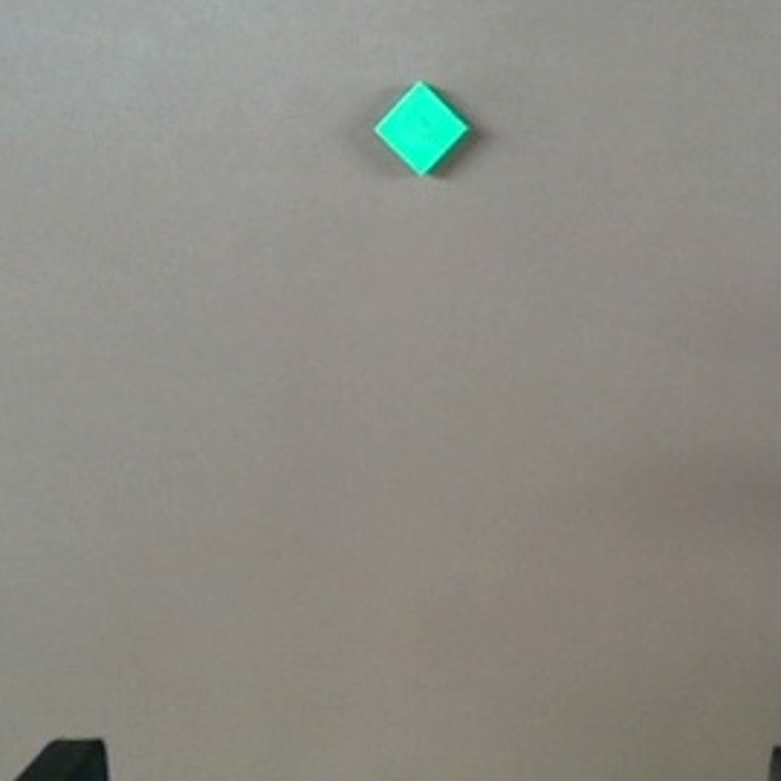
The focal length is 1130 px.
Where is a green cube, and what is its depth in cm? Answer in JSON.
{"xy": [423, 128], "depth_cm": 57.4}
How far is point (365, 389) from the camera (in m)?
0.643
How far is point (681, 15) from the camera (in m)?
0.592
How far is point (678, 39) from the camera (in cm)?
59.5
